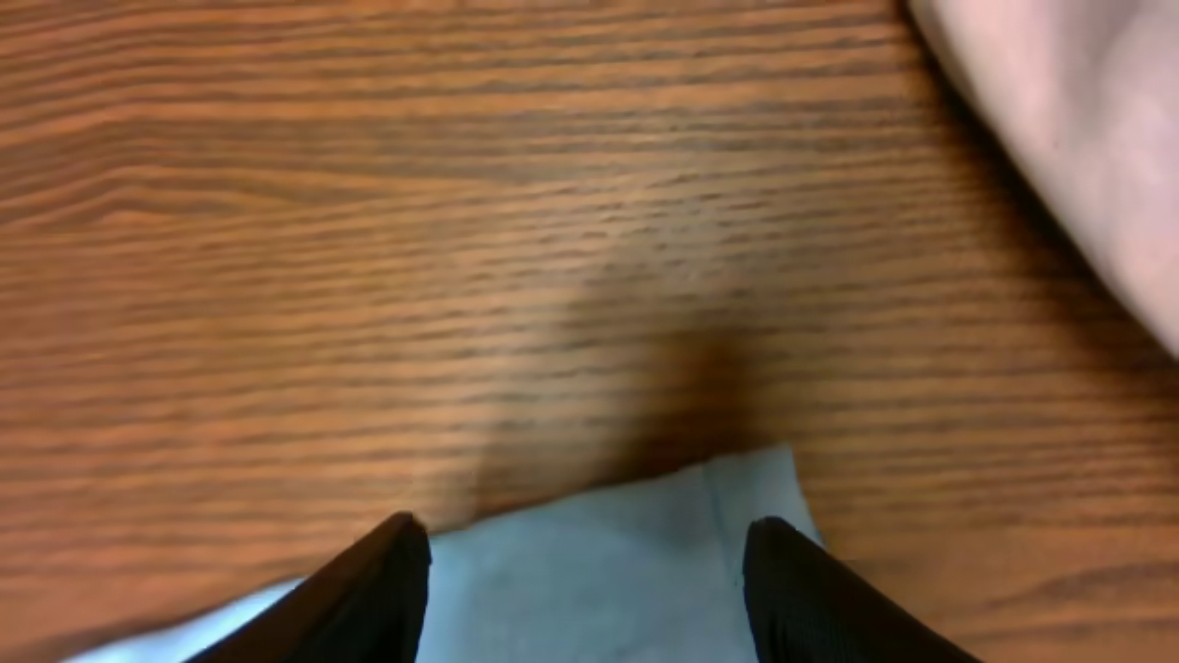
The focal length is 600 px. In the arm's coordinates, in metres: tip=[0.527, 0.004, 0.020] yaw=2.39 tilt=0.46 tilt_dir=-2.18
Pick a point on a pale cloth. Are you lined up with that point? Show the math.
Pale cloth: pixel (1062, 65)
Where the gripper would land: (592, 505)
Gap right in the image: about 0.072 m
Gap up in the image: about 0.075 m
Image right, in the arm's axes = (cos(yaw), sin(yaw)) = (cos(2.39), sin(2.39)) = (-0.731, 0.683)
Image up, in the arm's axes = (-sin(yaw), cos(yaw)) = (-0.683, -0.731)
Move = gap right * image right + gap up * image up = 0.072 * (-0.731, 0.683) + 0.075 * (-0.683, -0.731) = (-0.104, -0.006) m
Goal = tip + move = (0.527, 0.004) + (-0.104, -0.006) = (0.423, -0.002) m
Distance to move = sqrt((-0.104)^2 + (-0.006)^2) = 0.104 m
Lined up (within 0.02 m)? 0.104 >= 0.02, so no
